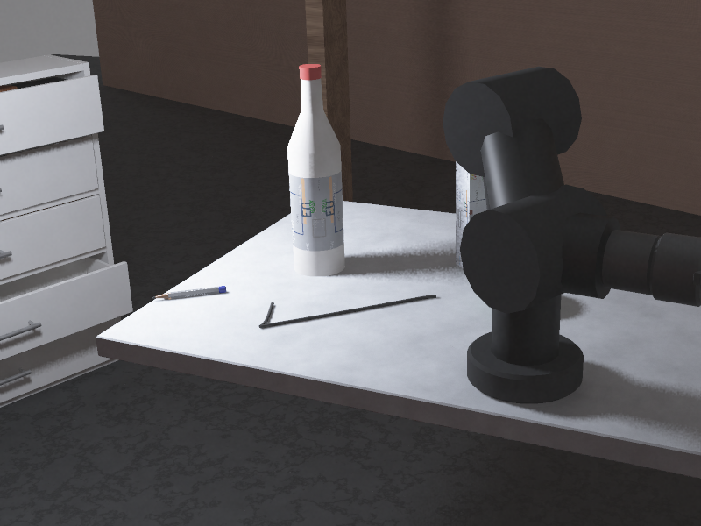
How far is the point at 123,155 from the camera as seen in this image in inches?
181.40

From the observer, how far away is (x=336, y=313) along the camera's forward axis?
1.378 meters

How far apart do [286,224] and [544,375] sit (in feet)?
2.321

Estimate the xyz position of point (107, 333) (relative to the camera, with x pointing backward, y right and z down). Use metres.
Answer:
(-1.351, -0.318, 0.092)

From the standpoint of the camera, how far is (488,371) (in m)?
1.147

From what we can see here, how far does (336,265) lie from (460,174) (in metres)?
0.223

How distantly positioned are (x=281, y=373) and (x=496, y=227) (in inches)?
15.32

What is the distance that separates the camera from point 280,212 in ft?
12.410

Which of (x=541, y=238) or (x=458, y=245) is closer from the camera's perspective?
(x=541, y=238)

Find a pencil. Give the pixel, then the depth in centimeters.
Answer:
[192,293], 145.3 centimeters

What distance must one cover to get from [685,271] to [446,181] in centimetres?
319.0

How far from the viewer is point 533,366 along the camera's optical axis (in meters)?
1.150

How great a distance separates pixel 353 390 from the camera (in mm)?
1196

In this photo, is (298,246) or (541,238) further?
(298,246)

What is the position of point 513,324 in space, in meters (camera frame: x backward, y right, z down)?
(-1.139, 0.179, 0.068)

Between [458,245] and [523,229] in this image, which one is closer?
[523,229]

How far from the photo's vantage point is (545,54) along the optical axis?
12.683 feet

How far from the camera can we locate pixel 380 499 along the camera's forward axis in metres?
2.068
